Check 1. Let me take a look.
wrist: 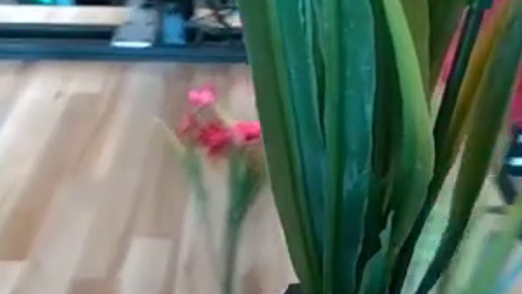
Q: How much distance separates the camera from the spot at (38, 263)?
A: 0.48 meters
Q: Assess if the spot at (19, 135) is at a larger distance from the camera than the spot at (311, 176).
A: yes
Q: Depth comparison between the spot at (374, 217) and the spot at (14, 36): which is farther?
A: the spot at (14, 36)
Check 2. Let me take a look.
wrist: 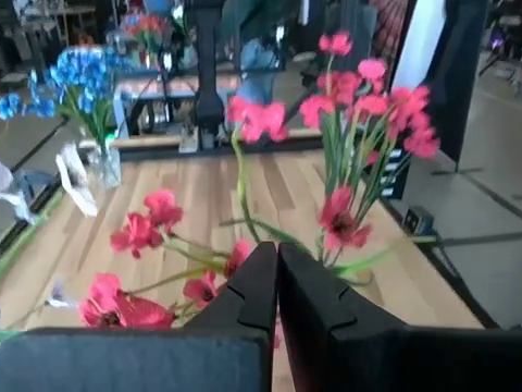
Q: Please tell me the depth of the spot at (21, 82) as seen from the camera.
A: 4.86 meters
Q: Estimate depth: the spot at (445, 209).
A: 2.40 meters
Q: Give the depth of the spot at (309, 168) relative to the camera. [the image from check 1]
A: 0.09 meters
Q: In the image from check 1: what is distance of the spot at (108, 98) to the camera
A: 0.71 meters
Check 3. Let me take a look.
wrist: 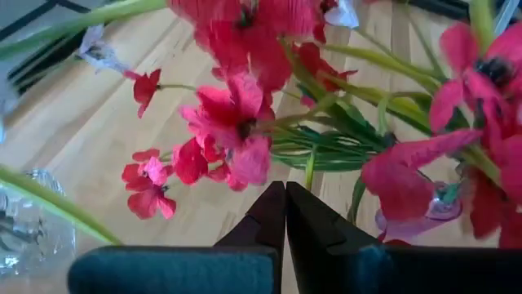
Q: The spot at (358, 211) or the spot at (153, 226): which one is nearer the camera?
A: the spot at (153, 226)
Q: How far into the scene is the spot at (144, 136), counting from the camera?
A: 0.34 meters
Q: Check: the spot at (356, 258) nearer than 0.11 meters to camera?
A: yes
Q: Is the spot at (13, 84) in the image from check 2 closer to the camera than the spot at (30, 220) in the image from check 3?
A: no
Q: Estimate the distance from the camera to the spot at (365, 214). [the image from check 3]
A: 0.33 meters
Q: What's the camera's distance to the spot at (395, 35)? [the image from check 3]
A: 0.58 meters
